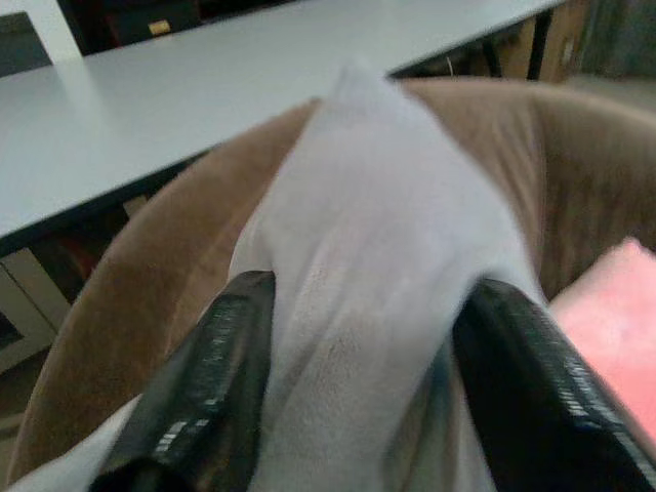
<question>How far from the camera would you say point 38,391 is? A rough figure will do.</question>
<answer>0.28 meters from the camera.</answer>
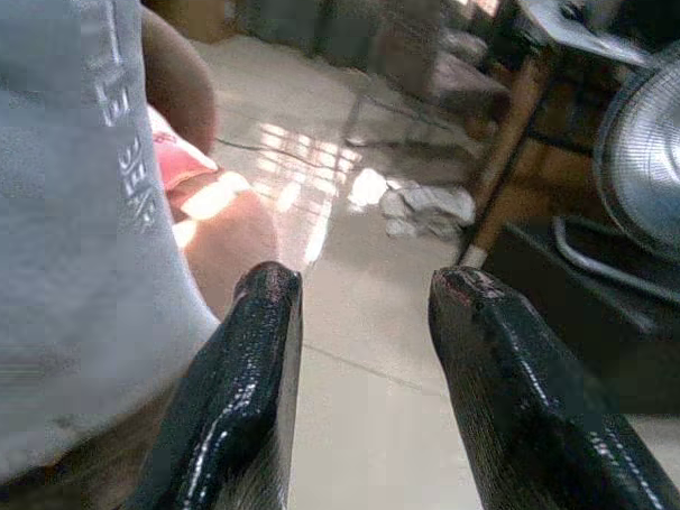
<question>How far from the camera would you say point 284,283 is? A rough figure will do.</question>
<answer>0.08 meters from the camera.</answer>
